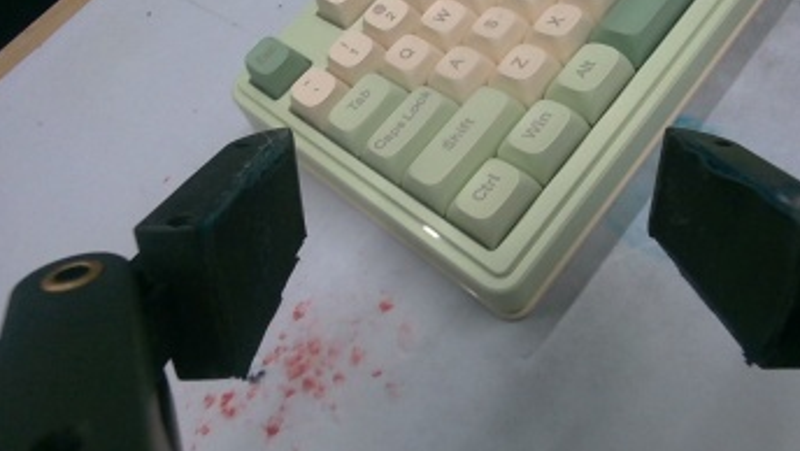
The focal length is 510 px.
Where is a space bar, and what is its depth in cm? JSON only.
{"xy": [645, 12], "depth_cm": 15.1}
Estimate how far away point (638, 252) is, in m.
0.145
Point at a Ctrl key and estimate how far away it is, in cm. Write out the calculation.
Pixel: (501, 191)
Opposite edges: (468, 232), (518, 170)
Span in pixels = sqrt((518 - 468)**2 + (232 - 170)**2) = 80 px
True span ~ 2.1 cm
Depth = focal length * true span / span in pixels = 510 * 2.1 / 80 = 13.4 cm
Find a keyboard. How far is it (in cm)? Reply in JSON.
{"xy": [480, 75], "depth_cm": 16.0}
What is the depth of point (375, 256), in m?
0.173
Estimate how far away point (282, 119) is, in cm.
17.9
